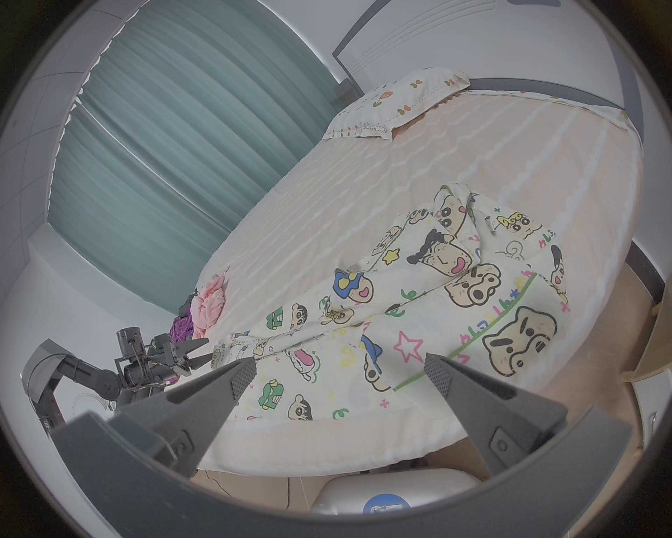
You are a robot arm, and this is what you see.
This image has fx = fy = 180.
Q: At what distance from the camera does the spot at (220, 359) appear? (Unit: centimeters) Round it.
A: 34
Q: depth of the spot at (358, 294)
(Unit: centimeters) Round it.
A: 17
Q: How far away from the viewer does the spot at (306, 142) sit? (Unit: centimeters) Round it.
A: 136
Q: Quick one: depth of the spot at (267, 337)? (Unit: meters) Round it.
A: 0.31
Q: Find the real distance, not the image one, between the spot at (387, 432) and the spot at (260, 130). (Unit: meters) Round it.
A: 1.79
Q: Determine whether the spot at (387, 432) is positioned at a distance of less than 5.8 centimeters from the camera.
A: No.
